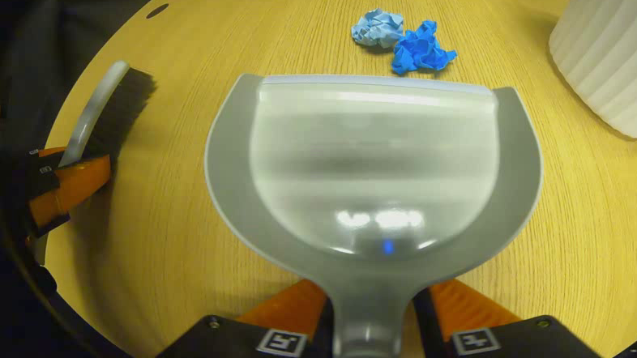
what depth is the spot at column 525, row 14 at Answer: 20 cm
i need the depth for the spot at column 476, row 27 Answer: 20 cm
Guess how far the spot at column 523, row 38 is from the lens. Answer: 18 cm
Guess how far the spot at column 165, row 80 is from the lens. Answer: 24 cm
